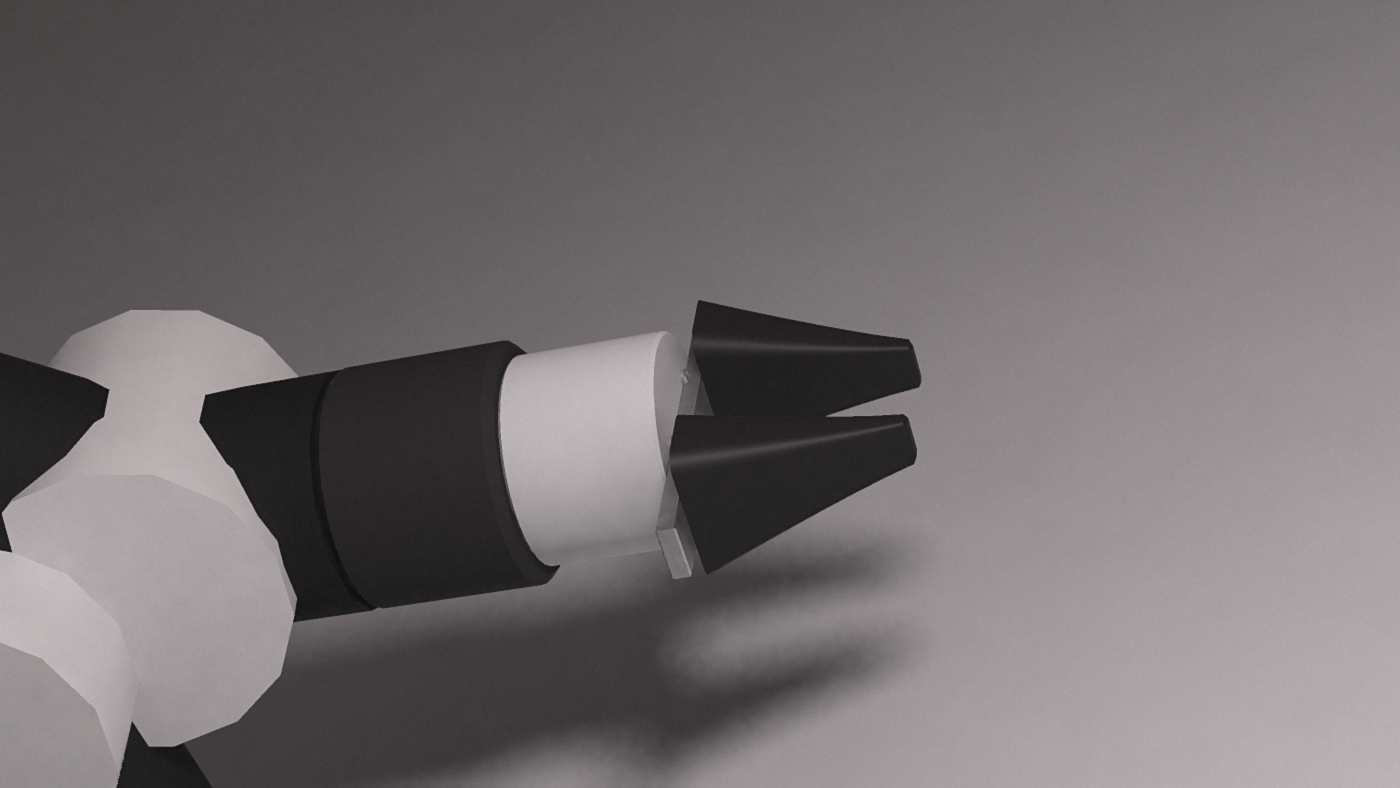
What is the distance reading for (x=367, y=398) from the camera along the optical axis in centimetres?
76.6

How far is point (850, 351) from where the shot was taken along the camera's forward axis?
768 mm

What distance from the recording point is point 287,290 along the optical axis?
1.359 meters

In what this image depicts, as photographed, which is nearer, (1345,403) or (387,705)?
(1345,403)

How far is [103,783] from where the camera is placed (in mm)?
742

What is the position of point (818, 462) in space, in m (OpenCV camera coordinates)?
(0.033, 0.019, 0.734)

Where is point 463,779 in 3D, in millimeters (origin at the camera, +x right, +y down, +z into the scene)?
(-83, 135, 912)

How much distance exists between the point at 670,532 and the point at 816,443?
0.049 m

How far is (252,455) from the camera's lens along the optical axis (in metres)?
0.767

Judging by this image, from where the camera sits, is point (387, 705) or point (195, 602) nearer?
point (195, 602)

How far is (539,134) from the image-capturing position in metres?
1.399

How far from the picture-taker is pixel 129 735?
78.1 cm

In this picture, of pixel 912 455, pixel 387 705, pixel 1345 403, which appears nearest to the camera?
pixel 912 455

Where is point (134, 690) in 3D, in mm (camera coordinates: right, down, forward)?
(-168, 88, 771)

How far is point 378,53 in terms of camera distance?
162.7 centimetres

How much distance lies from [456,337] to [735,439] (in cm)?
50.9

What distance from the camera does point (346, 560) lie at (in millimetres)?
764

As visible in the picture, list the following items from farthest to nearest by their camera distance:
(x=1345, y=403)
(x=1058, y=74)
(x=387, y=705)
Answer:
1. (x=1058, y=74)
2. (x=387, y=705)
3. (x=1345, y=403)

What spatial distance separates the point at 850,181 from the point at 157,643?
0.508m

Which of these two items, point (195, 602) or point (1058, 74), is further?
point (1058, 74)

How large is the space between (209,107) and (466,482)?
982mm

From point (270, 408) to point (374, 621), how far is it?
0.269 meters

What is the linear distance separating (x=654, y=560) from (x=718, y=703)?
0.107 meters
